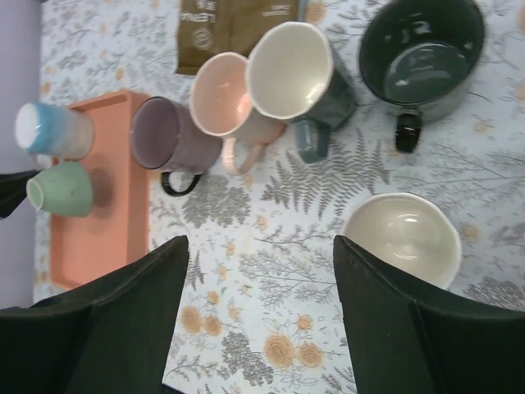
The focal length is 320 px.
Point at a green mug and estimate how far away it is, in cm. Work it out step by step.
Pixel: (61, 190)
Edge pixels: (59, 163), (59, 214)
Apparent size = 214 - 163 = 51 px
Physical size: about 7.7 cm
Distance from the camera = focal length * physical size / apparent size = 320 * 7.7 / 51 = 48.3 cm
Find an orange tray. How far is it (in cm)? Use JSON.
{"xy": [97, 244], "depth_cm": 56.8}
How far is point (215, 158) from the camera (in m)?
0.447
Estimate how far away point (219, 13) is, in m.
0.399
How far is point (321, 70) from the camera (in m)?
0.276
